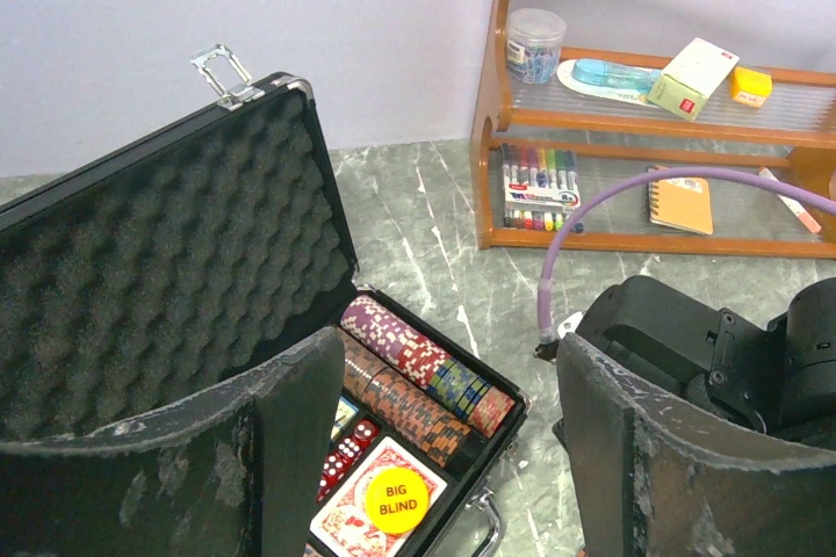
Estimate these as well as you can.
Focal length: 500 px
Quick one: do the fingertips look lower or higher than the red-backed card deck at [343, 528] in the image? In the image, the fingertips appear higher than the red-backed card deck at [343, 528].
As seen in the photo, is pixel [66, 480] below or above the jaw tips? Pixel [66, 480] appears below the jaw tips in the photo.
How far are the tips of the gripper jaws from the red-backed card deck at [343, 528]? I estimate 298 millimetres.
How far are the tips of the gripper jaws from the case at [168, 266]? I estimate 276 millimetres.
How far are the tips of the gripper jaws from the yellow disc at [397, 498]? I estimate 285 millimetres.
